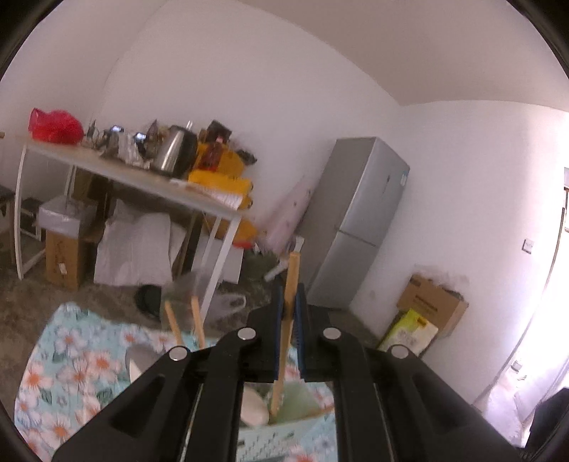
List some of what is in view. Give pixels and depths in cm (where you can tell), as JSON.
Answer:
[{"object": "mint green basket", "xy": [284, 433]}, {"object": "thin wooden stick", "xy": [292, 273]}, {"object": "white table", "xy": [142, 181], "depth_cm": 59.9}, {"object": "cardboard box", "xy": [430, 302], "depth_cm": 118.6}, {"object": "metal spoon", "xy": [138, 359]}, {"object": "kettle", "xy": [174, 149], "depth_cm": 74.0}]

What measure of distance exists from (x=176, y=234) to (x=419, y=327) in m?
1.63

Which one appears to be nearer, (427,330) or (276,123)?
(427,330)

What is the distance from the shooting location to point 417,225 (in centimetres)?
173.4

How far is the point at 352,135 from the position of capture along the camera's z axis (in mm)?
2148

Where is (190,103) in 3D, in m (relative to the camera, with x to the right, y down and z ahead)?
(-0.829, -1.192, 1.512)

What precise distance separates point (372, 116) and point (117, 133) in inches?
99.46

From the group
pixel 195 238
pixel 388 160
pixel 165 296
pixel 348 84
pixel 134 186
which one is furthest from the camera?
pixel 348 84

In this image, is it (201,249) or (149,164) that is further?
(201,249)

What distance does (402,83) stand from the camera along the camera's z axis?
1760mm

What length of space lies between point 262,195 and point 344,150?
903 mm

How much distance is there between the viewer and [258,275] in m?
1.95

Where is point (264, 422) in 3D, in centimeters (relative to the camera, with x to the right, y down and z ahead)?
(-1.9, 17.0, 15.0)

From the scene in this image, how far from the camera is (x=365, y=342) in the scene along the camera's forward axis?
1.61 m

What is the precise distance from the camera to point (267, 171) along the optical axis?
1978 mm

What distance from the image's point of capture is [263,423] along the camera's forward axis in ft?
0.48

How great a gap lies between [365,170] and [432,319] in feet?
4.04

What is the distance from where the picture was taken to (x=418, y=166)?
1834mm
